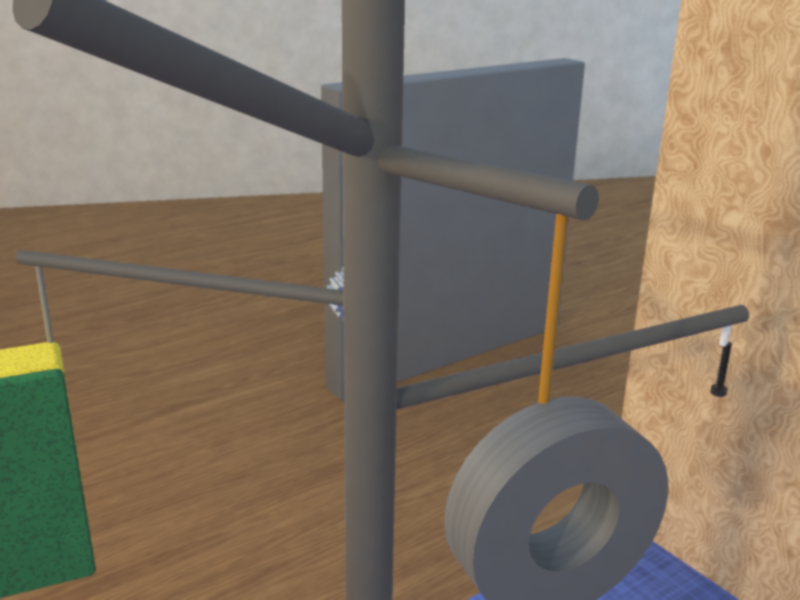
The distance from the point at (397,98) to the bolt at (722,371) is 8.5 inches.
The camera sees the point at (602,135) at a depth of 149.5 inches.
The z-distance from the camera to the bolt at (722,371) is 16.0 inches.
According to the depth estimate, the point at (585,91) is 145.6 inches from the camera.
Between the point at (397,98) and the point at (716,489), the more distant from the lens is the point at (716,489).
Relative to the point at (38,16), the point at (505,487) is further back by 2.7 inches.
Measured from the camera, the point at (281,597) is 59.3 inches away.
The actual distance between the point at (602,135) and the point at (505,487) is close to 146.7 inches.
